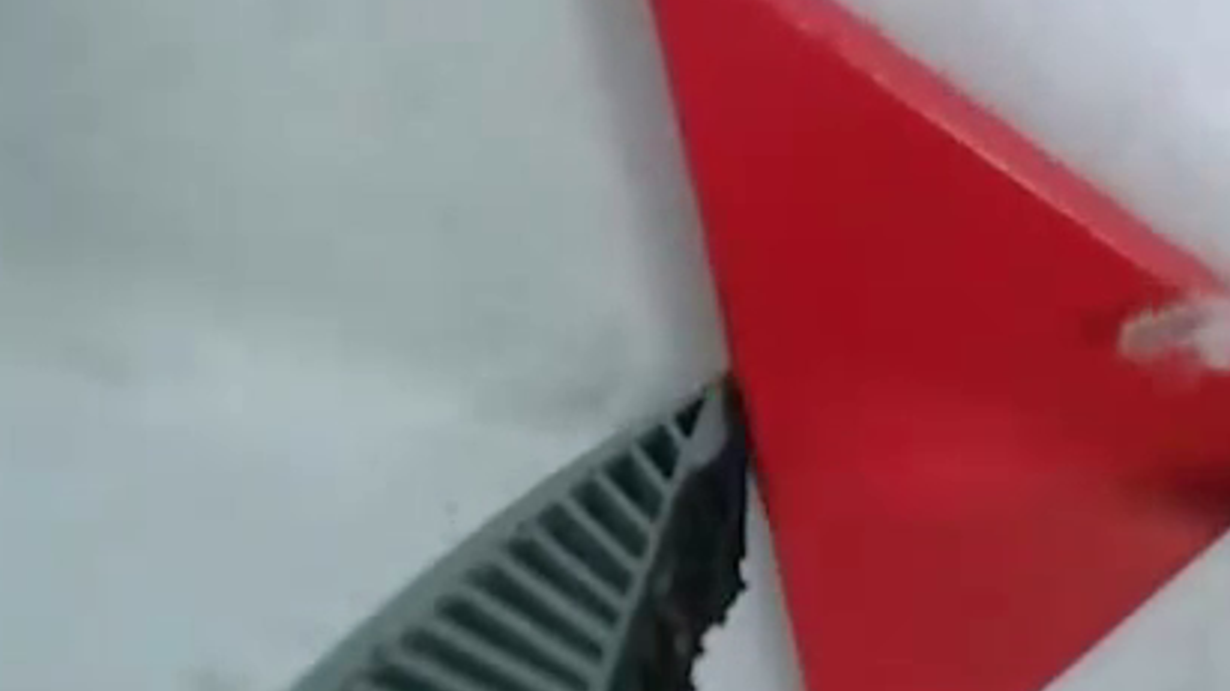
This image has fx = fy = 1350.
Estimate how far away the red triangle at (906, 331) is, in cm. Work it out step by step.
Real size ≈ 3.9 cm
Opposite edges: (735, 370), (1202, 265)
Size in pixels = sqrt((1202 - 735)^2 + (370 - 265)^2) = 479 px
Distance from the camera = focal length * real size / size in pixels = 1350 * 3.9 / 479 = 11.0 cm
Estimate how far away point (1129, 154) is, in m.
0.11
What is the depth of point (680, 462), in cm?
10.6
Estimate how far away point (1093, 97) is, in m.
0.10
